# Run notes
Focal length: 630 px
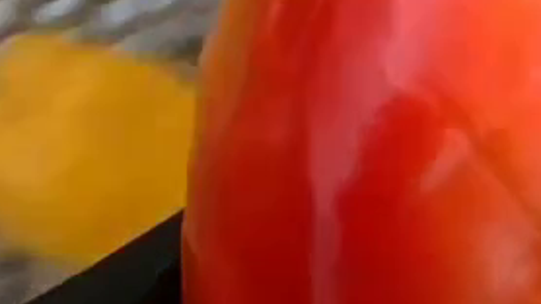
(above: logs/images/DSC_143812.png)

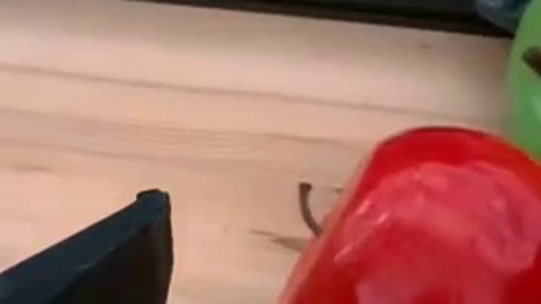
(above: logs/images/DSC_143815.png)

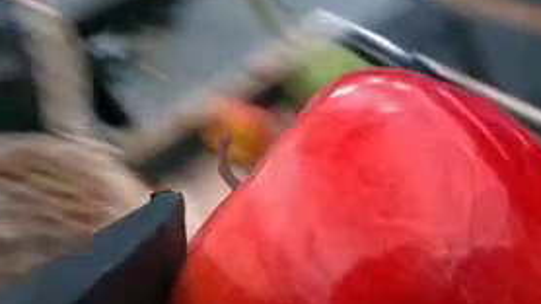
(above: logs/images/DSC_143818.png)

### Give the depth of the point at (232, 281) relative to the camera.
~0.085 metres

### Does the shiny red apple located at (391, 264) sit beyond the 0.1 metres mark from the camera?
no

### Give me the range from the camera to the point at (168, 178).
~0.698 metres

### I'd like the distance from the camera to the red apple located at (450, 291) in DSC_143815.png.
~0.103 metres

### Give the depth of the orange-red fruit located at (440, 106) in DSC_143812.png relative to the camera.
~0.061 metres

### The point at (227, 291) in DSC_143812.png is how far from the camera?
~0.070 metres

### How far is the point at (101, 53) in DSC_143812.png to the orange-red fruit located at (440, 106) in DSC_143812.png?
~0.160 metres

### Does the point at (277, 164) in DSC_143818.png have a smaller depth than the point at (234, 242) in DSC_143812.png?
no

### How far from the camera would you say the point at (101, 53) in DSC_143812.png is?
~0.202 metres

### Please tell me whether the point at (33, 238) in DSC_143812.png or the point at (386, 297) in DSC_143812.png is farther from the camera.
the point at (33, 238) in DSC_143812.png

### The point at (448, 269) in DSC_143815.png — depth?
~0.105 metres

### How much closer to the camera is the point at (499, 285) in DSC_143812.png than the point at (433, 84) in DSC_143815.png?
0.150 metres

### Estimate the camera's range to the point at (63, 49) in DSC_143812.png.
~0.204 metres

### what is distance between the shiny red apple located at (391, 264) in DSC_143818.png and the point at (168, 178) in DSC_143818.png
~0.631 metres

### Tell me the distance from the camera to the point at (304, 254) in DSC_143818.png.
~0.082 metres

